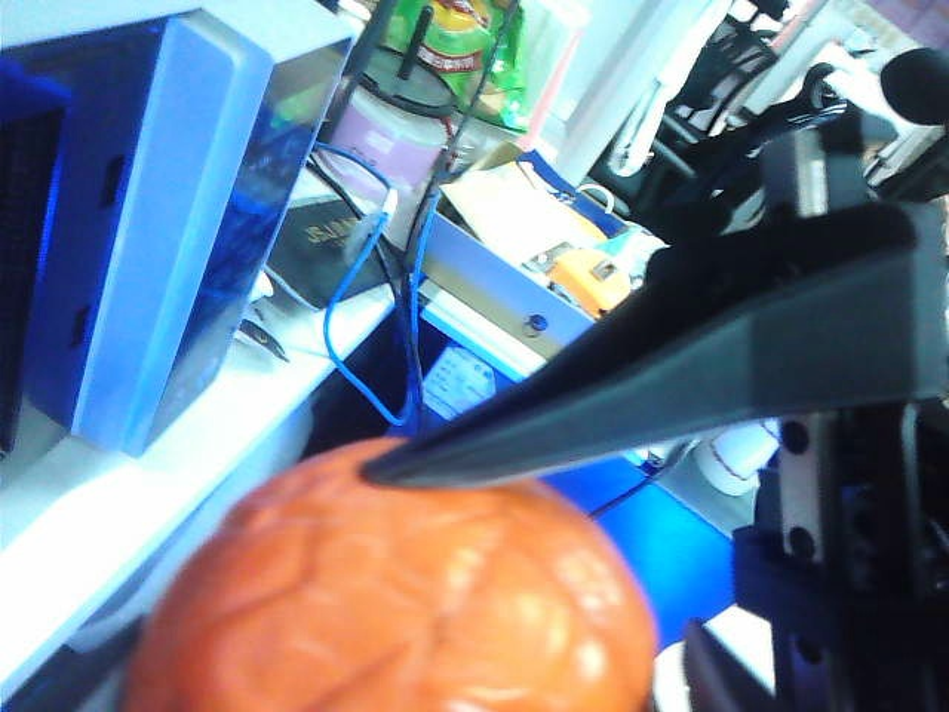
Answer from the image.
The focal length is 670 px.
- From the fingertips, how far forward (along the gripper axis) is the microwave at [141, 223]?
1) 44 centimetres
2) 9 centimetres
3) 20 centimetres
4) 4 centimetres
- 3
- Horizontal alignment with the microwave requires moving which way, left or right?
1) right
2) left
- 2
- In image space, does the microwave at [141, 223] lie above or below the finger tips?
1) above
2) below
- 1
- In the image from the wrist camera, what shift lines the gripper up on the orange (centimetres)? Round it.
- 0 centimetres left and 2 centimetres up
